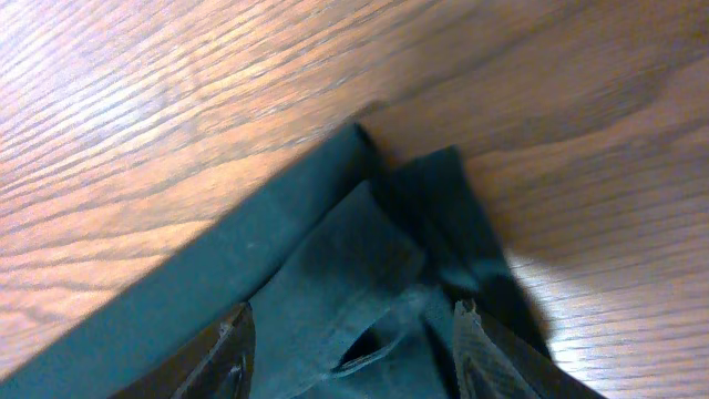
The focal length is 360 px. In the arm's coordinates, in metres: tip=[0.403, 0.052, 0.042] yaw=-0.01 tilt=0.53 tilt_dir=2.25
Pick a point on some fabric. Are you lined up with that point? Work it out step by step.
Fabric: at (352, 249)
Spot straight below the gripper: (391, 286)
Gap right in the picture ~ -0.015 m
Gap up in the picture ~ 0.014 m
Picture right, in the arm's axes = (cos(yaw), sin(yaw)) = (cos(-0.01), sin(-0.01)) = (1.000, -0.010)
Picture up, in the arm's axes = (-sin(yaw), cos(yaw)) = (0.010, 1.000)
Move = gap right * picture right + gap up * picture up = -0.015 * (1.000, -0.010) + 0.014 * (0.010, 1.000) = (-0.015, 0.014) m
Goal = tip + move = (0.403, 0.052) + (-0.015, 0.014) = (0.388, 0.066) m
Distance to move = sqrt((-0.015)**2 + 0.014**2) = 0.021 m
Lined up (within 0.02 m)? 0.021 >= 0.02, so no
